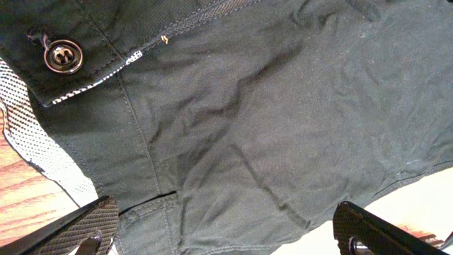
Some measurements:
Q: What two moves in the plane normal to the approach direction would put the TCP in line with the metal button at pixel x=64, y=55?
Options: 8.1 cm to the right / 5.5 cm up | 8.1 cm to the left / 5.5 cm up | 8.1 cm to the right / 5.5 cm down | 8.1 cm to the left / 5.5 cm down
A: 8.1 cm to the left / 5.5 cm up
Q: How far ahead, along the approach direction, is the black fabric at pixel x=274, y=117 from the gripper fingers?
Options: 5.2 cm | 9.7 cm
A: 9.7 cm
Q: quick check: the black fabric at pixel x=274, y=117 left or right of the tool tip
Options: left | right
A: right
Q: What is the depth gap between the gripper fingertips and the metal button at pixel x=64, y=55, along the approach direction only?
Options: 7.0 cm | 4.7 cm
A: 4.7 cm
